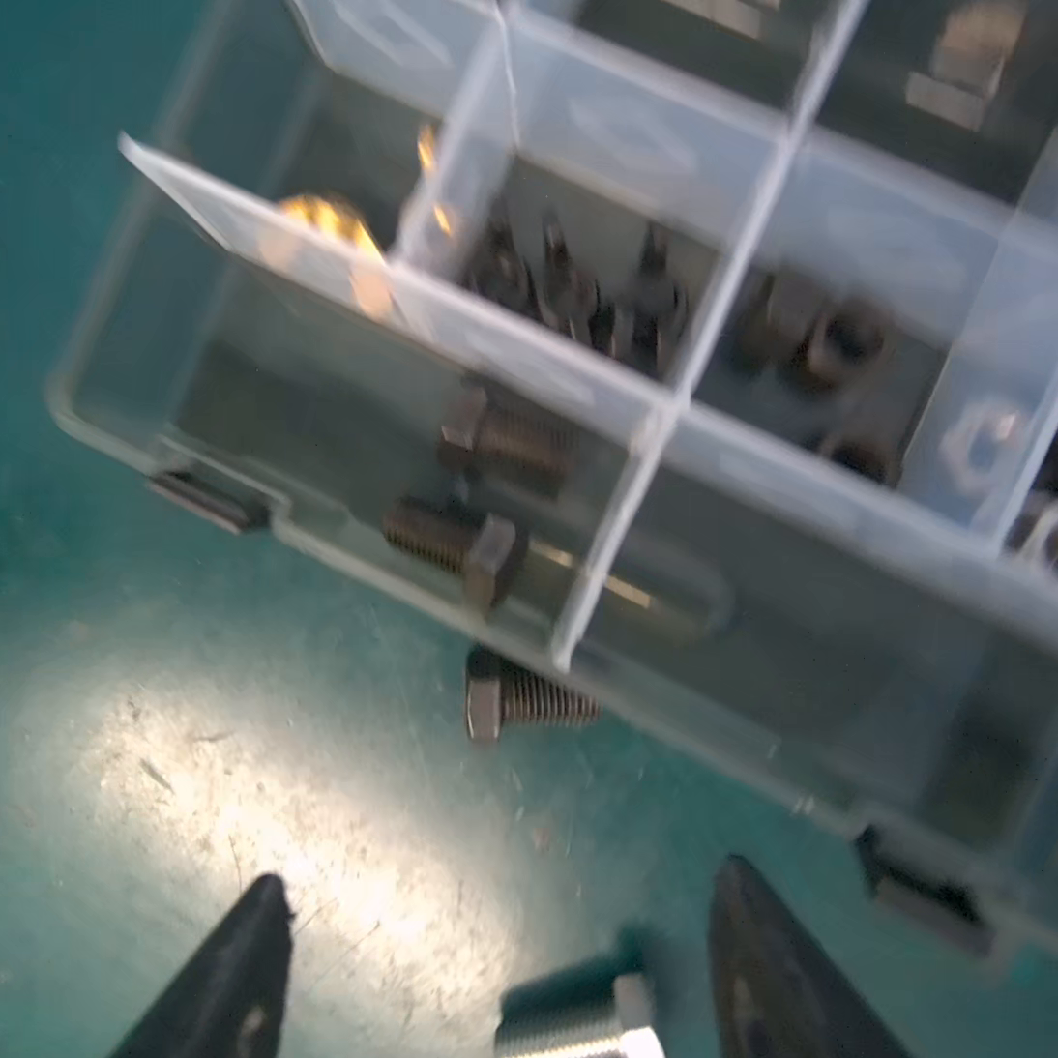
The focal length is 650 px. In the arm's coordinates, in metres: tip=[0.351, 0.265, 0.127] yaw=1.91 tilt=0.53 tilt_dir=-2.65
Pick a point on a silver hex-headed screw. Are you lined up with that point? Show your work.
Silver hex-headed screw: pixel (577, 1035)
Going straight down, the gripper lands at: (515, 759)
Offset right in the picture ≈ 0.018 m
Offset up in the picture ≈ -0.072 m
Picture right, in the arm's axes = (cos(yaw), sin(yaw)) = (cos(1.91), sin(1.91)) = (-0.333, 0.943)
Picture up, in the arm's axes = (-sin(yaw), cos(yaw)) = (-0.943, -0.333)
Move = offset right * picture right + offset up * picture up = 0.018 * (-0.333, 0.943) + (-0.072) * (-0.943, -0.333) = (0.062, 0.041) m
New position = tip + move = (0.351, 0.265) + (0.062, 0.041) = (0.413, 0.306) m
Distance to move = sqrt(0.062^2 + 0.041^2) = 0.074 m
Lined up (within 0.02 m)? 0.074 >= 0.02, so no
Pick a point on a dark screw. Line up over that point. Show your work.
Dark screw: pixel (523, 697)
Going straight down, the gripper lands at: (515, 759)
Offset right in the picture ≈ 0.003 m
Offset up in the picture ≈ 0.020 m
Picture right, in the arm's axes = (cos(yaw), sin(yaw)) = (cos(1.91), sin(1.91)) = (-0.333, 0.943)
Picture up, in the arm's axes = (-sin(yaw), cos(yaw)) = (-0.943, -0.333)
Move = offset right * picture right + offset up * picture up = 0.003 * (-0.333, 0.943) + 0.020 * (-0.943, -0.333) = (-0.020, -0.004) m
New position = tip + move = (0.351, 0.265) + (-0.020, -0.004) = (0.331, 0.261) m
Distance to move = sqrt((-0.020)^2 + (-0.004)^2) = 0.02040 m
Already lined up (within 0.02 m)? 0.02040 >= 0.02, so no
